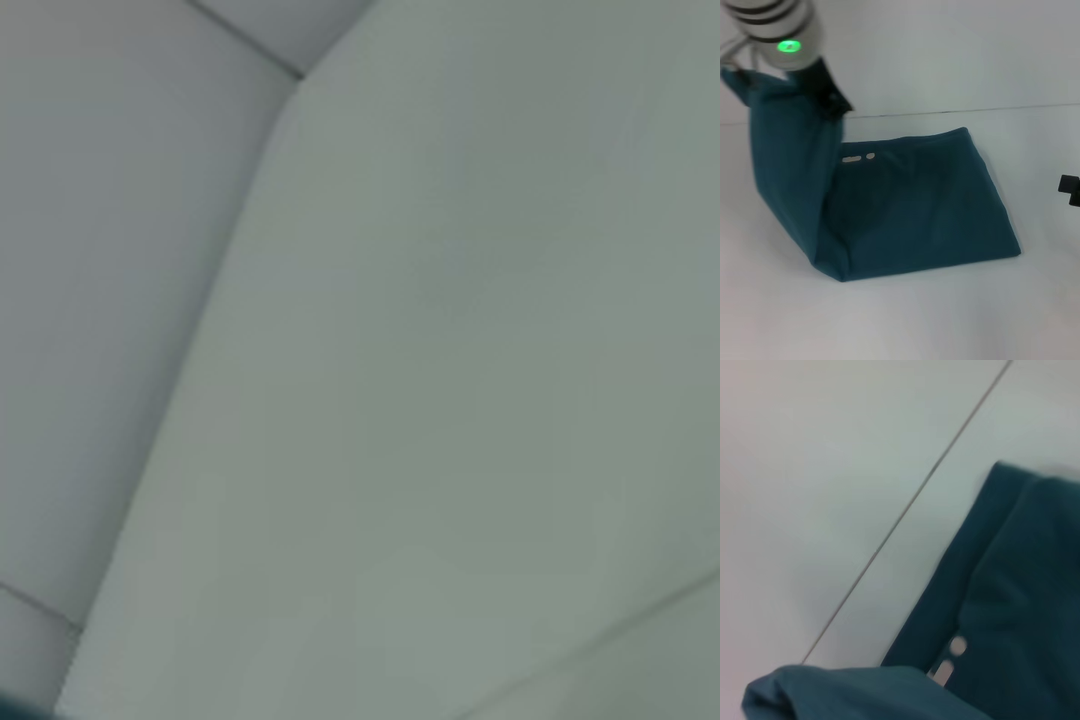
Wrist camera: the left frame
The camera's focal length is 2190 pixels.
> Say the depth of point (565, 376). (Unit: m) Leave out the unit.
0.722
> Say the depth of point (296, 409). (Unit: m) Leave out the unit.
0.972
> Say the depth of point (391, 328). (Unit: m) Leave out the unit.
0.918
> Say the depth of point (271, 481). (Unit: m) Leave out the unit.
0.946
